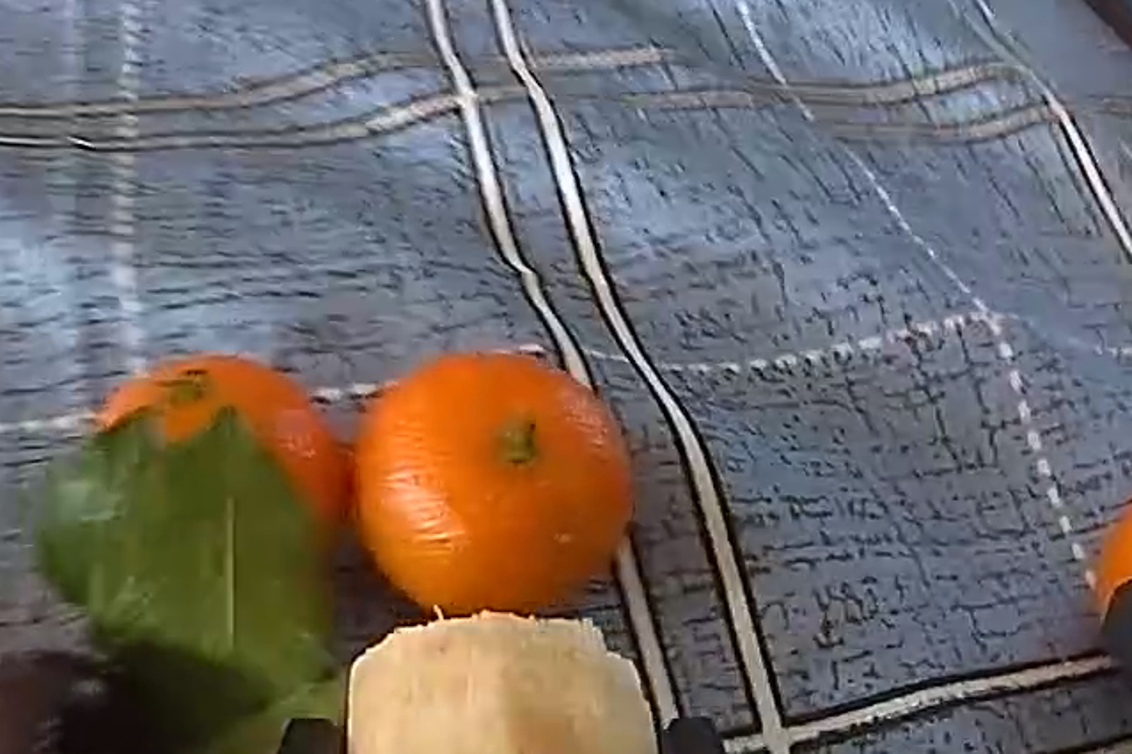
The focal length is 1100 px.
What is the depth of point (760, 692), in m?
0.151
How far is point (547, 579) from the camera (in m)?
0.138
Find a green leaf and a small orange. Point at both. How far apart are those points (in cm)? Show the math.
Green leaf: at (187, 547), depth: about 12.5 cm
Small orange: at (492, 467), depth: about 13.5 cm
Offset across the image: about 3.7 cm
Depth offset = 13.5 - 12.5 = 1.0 cm
Total distance = sqrt(offset across the image^2 + depth offset^2) = sqrt(3.7^2 + 1.0^2) = 3.8 cm
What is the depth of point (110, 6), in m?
0.229
